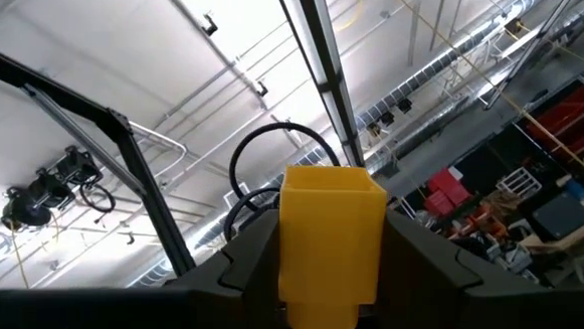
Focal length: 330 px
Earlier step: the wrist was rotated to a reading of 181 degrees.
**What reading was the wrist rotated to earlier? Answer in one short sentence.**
The wrist was rotated to 181 degrees.

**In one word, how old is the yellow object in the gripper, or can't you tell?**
Unknown

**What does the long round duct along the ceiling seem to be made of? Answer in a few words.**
Shiny silver metal

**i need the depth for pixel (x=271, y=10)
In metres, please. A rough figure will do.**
2.5

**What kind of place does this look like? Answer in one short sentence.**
It looks like an indoor workshop or lab with an open ceiling of exposed pipes and ducts.

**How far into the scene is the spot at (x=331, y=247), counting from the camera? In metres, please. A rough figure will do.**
0.1

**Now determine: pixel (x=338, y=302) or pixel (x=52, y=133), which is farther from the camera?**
pixel (x=52, y=133)

